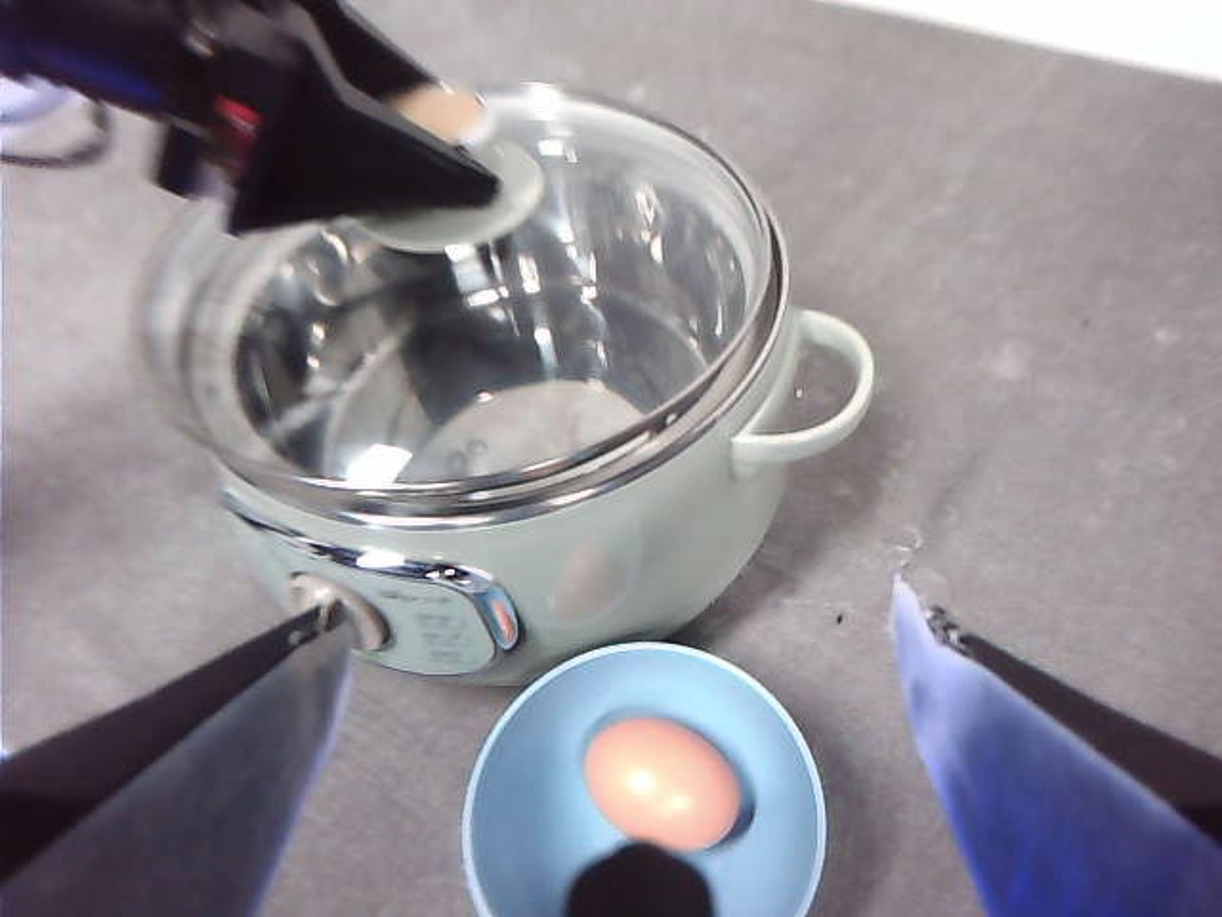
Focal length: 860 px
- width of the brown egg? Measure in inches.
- roughly 2.4 inches
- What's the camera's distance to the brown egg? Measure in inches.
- roughly 12.3 inches
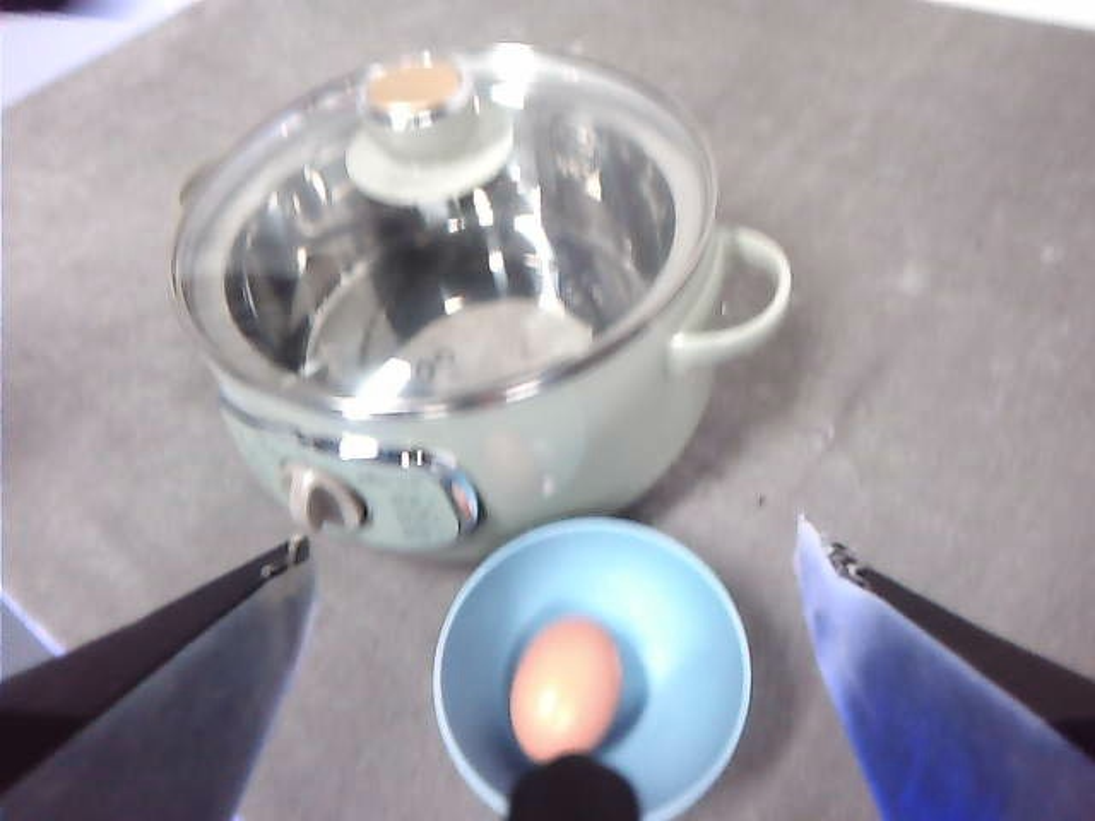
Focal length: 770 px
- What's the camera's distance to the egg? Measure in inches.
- roughly 12.1 inches
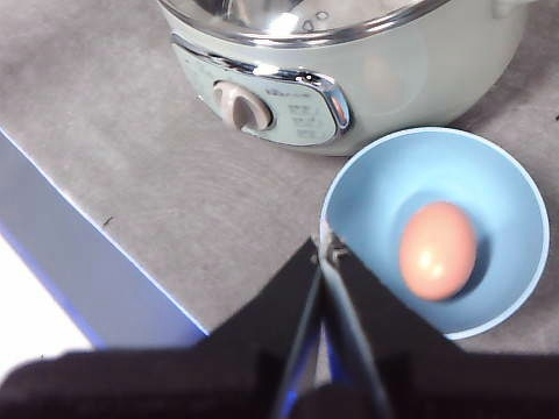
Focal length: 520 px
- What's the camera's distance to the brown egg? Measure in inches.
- roughly 11.5 inches
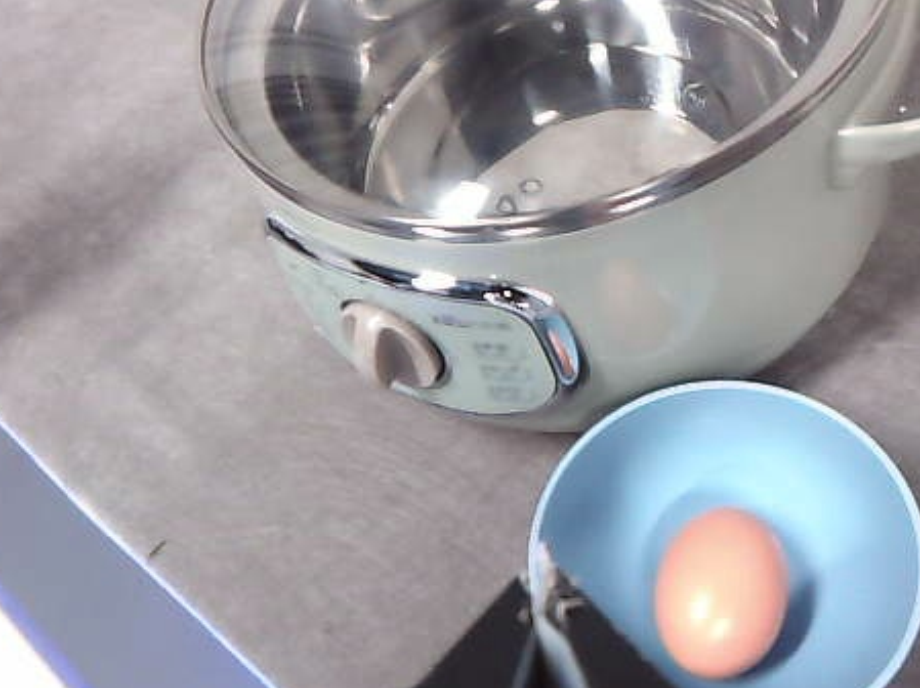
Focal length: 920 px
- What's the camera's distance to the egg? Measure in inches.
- roughly 11.6 inches
